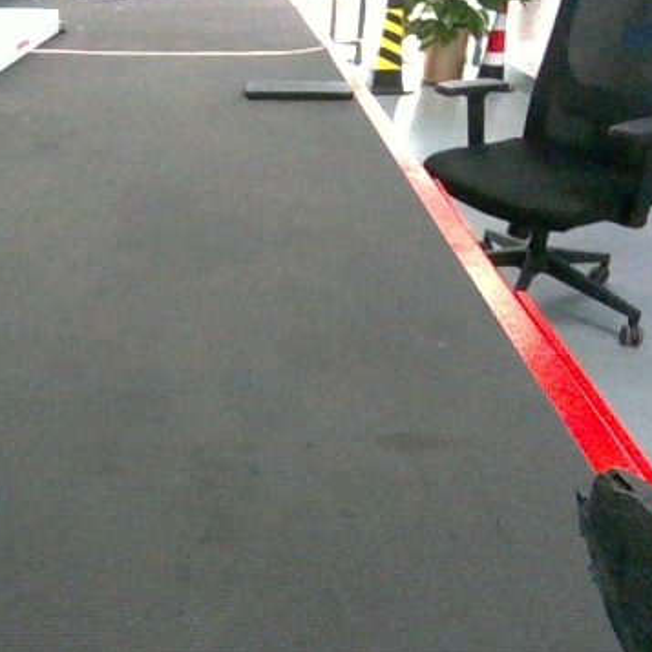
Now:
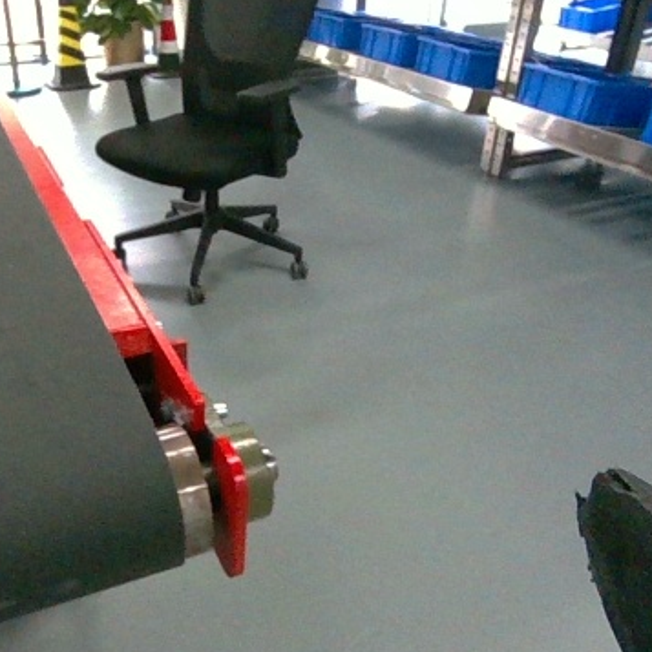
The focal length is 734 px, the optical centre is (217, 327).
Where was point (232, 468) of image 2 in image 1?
out of view
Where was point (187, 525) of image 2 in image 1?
out of view
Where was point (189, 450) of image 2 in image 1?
out of view
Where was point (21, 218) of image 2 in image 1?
[432, 275]
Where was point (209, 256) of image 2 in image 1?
hidden
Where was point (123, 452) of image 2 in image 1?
out of view
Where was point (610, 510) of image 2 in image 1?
on the gripper
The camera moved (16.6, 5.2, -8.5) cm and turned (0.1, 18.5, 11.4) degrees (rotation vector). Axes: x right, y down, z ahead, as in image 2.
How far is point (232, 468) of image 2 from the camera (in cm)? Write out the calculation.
In image 1: out of view, so can't triangulate
Estimated depth ≈ 42.5 cm
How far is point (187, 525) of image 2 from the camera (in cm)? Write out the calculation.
In image 1: out of view, so can't triangulate
Estimated depth ≈ 42.9 cm
